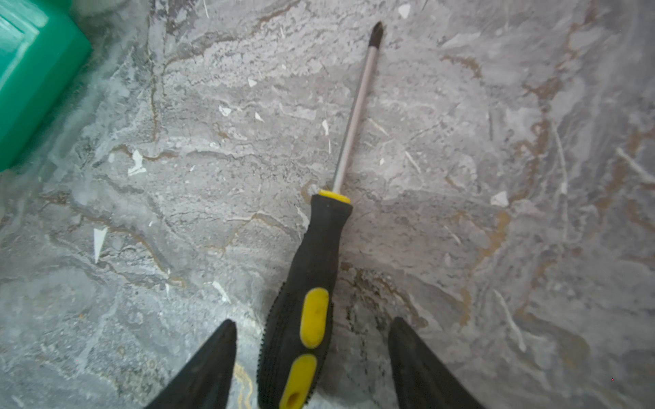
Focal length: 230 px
<question>Would the spot at <58, 297> be farther from the viewpoint than the spot at <439, 278>?</question>
<answer>Yes.</answer>
<question>Could you estimate how far the spot at <346, 157> is from the camera (cm)? Roughly is fine. Digits only.</question>
<answer>10</answer>
<question>ok so the spot at <490, 334> and the spot at <212, 232>, which one is further away from the camera in this shot</question>
<answer>spot at <212, 232></answer>
<question>Quick check: how far is the spot at <275, 308> from the spot at <58, 297> (cm)? Roughly is fine. Digits only.</question>
<answer>15</answer>
<question>What's the camera depth reading for the spot at <329, 393> (cm)? Roughly is fine. Digits only.</question>
<answer>11</answer>
